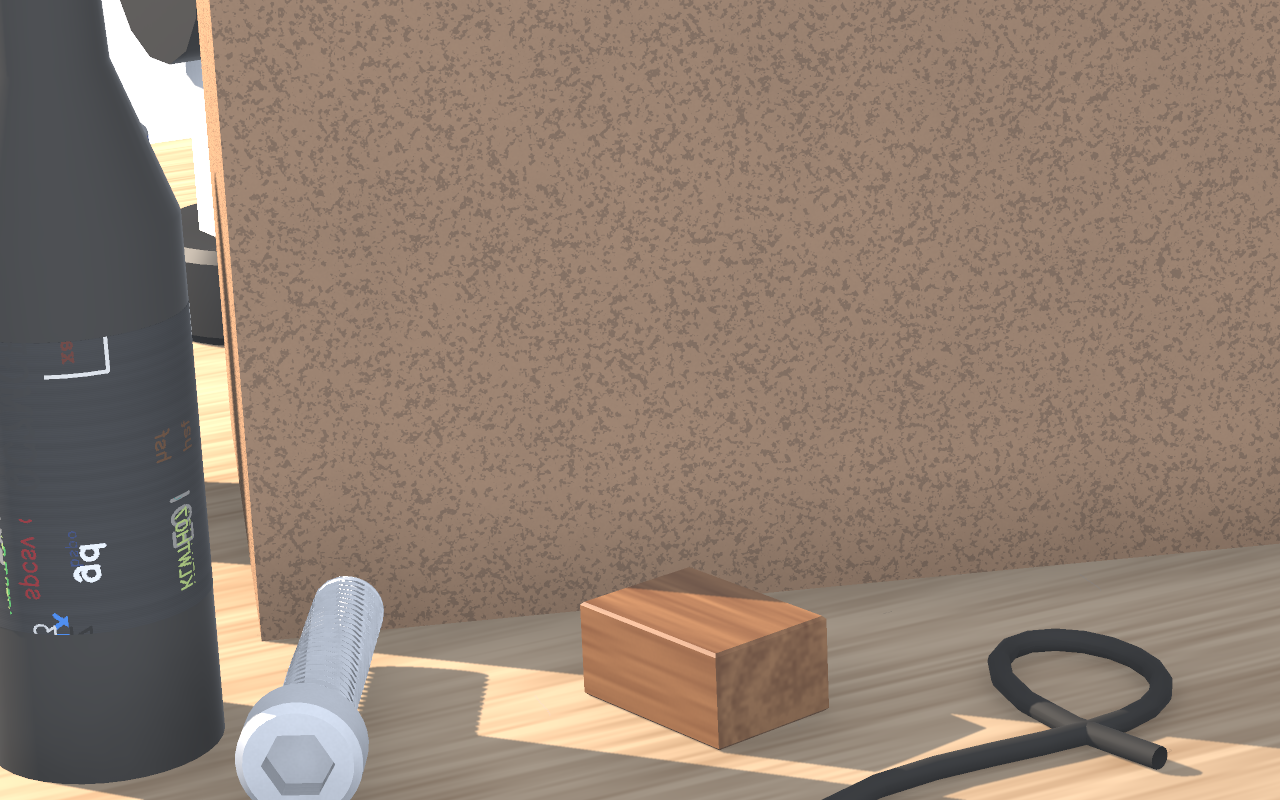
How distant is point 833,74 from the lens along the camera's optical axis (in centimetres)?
92.1

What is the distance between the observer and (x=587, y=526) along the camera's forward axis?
37.32 inches

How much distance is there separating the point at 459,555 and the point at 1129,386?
0.194 m

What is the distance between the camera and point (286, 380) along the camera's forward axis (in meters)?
0.922

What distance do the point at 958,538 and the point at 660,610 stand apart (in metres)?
0.122

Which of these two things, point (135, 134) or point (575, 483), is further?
point (575, 483)

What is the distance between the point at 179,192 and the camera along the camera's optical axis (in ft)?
4.757

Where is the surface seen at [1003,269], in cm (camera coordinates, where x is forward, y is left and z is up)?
(94.5, -10.1, 3.6)

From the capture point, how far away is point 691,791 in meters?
0.834

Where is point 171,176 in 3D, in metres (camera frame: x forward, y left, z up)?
(1.479, 0.203, 0.097)

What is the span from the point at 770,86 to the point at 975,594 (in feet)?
0.506

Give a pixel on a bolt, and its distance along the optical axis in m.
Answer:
(316,704), 0.818 m

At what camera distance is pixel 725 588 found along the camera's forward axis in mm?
893

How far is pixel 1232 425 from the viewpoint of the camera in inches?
38.16

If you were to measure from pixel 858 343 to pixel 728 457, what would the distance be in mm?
48

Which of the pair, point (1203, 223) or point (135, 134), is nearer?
point (135, 134)

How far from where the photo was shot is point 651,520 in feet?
3.118

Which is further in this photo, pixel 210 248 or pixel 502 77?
pixel 210 248
